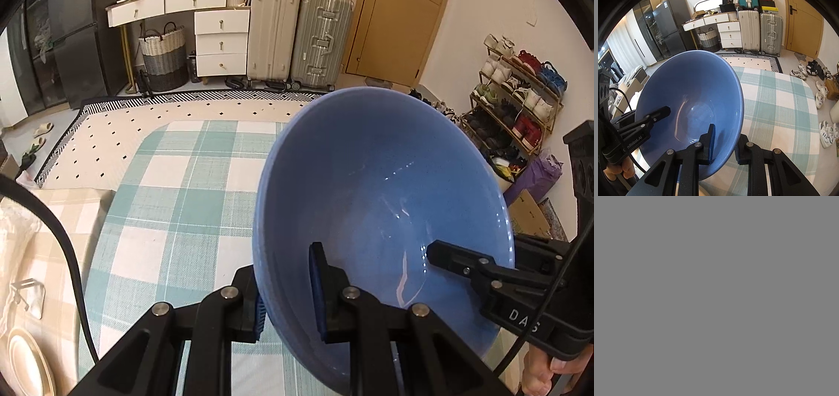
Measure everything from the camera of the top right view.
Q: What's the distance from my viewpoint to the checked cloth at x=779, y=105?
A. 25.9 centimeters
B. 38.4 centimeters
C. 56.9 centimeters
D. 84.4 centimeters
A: A
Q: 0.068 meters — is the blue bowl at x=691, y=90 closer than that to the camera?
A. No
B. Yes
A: A
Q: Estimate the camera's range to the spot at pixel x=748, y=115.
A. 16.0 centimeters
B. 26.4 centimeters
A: B
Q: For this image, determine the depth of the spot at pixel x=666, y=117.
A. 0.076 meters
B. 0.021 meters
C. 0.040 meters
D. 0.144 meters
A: D
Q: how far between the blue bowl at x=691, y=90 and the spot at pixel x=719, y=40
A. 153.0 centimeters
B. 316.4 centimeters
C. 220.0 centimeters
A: A
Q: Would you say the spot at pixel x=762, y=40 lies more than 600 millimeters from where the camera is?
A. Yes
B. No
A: A
